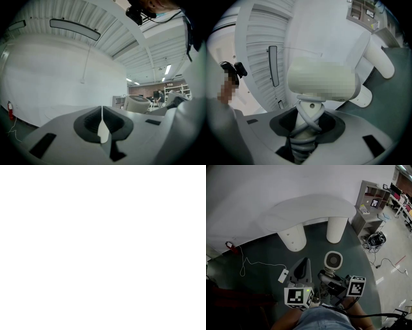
The z-distance from the camera to point (135,60) is 1.93 m.
In camera coordinates, point (115,92) has a depth of 1.72 m.
Point (145,90) sits 4.80 m from the camera.
